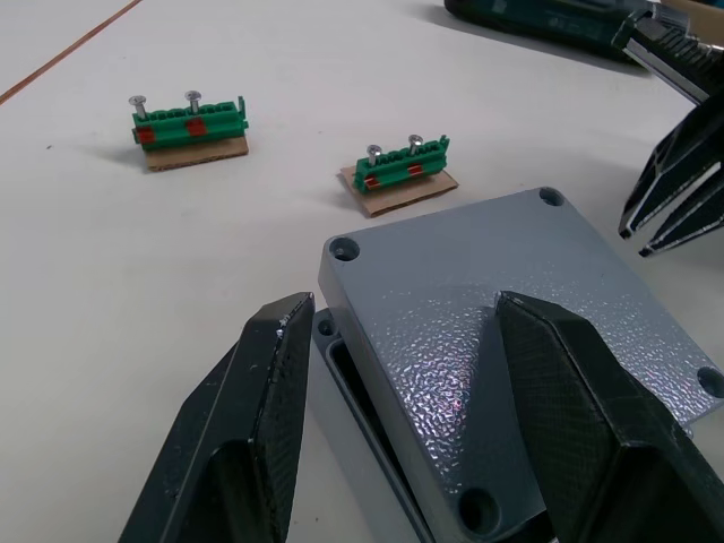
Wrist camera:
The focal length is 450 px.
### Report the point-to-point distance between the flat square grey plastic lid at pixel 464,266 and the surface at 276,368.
Approx. 2.3 in

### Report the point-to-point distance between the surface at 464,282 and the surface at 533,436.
Approx. 1.5 in

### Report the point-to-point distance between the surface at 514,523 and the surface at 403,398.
Approx. 1.1 in

